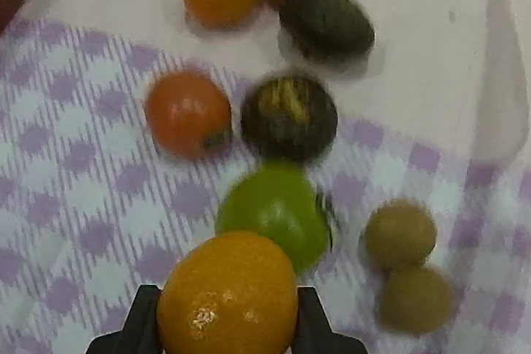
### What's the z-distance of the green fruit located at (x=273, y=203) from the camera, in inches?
The green fruit located at (x=273, y=203) is at a depth of 5.1 inches.

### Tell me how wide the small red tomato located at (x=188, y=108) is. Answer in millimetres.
Edge to edge, the small red tomato located at (x=188, y=108) spans 28 millimetres.

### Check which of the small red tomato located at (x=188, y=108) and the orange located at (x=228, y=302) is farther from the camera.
Measured from the camera, the farther of the small red tomato located at (x=188, y=108) and the orange located at (x=228, y=302) is the small red tomato.

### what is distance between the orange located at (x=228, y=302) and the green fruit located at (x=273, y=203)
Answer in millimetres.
The green fruit located at (x=273, y=203) lies at a distance from the orange located at (x=228, y=302) of about 39 millimetres.

